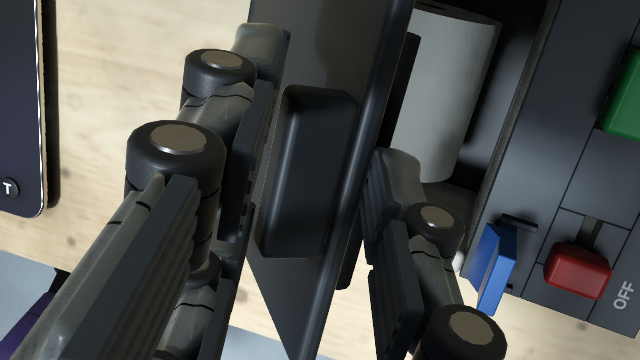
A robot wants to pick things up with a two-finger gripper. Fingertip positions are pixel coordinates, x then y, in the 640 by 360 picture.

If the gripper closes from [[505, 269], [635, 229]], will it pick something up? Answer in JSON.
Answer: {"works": false, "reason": "blocked"}

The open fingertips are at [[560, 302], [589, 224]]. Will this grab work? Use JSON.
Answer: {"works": true}

